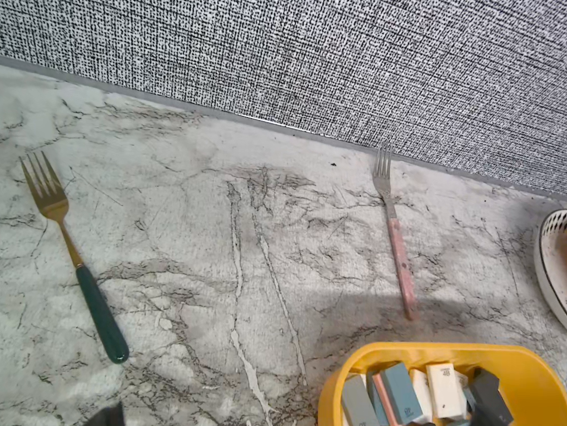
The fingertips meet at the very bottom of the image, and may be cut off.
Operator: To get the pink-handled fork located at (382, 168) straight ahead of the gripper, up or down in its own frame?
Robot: For pointing at the pink-handled fork located at (382, 168), the required vertical shift in the gripper's frame is down.
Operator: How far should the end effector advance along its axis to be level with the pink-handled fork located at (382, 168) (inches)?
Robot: The fingertips would draw level with the pink-handled fork located at (382, 168) after a forward move of 14.9 inches.
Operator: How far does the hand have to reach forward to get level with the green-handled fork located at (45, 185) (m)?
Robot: The approach-axis offset between the TCP and the green-handled fork located at (45, 185) is 0.233 meters.
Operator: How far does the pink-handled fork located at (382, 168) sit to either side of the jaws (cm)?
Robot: Laterally, the pink-handled fork located at (382, 168) lies away from the gripper tips by 12.5 centimeters to the right.
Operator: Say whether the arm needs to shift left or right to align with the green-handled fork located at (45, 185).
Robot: Relative to my fingers, the green-handled fork located at (45, 185) is on my left.
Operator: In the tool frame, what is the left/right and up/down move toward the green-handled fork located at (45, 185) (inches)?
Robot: The in-plane displacement from the gripper axis to the green-handled fork located at (45, 185) amounts to 8.6 inches to the left and 1.0 inches down.
